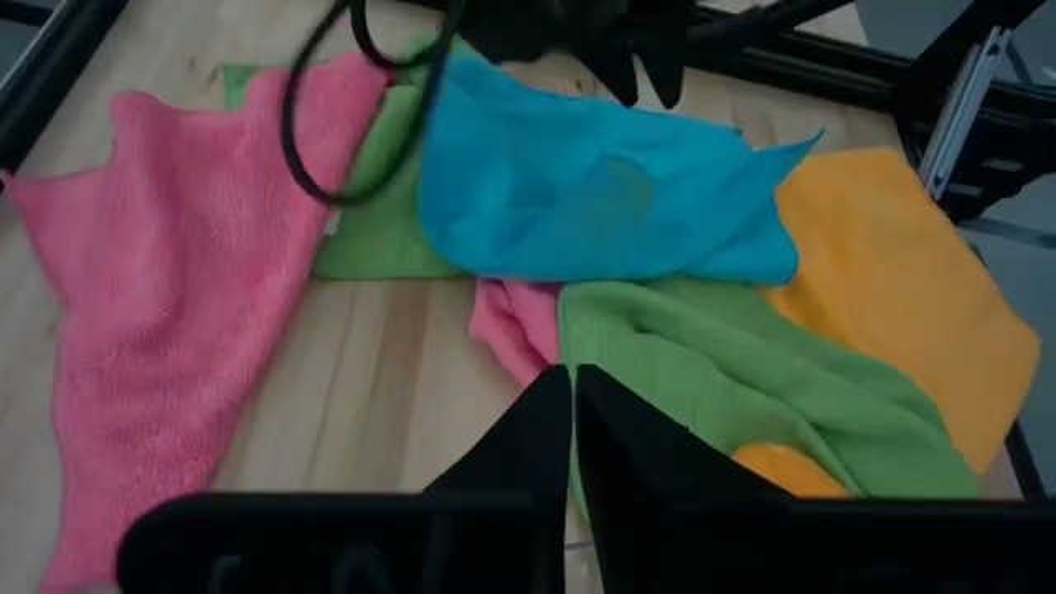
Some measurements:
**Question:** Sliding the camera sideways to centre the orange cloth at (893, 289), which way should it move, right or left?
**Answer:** right

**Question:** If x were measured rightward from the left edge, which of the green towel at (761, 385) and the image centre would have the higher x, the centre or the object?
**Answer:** the object

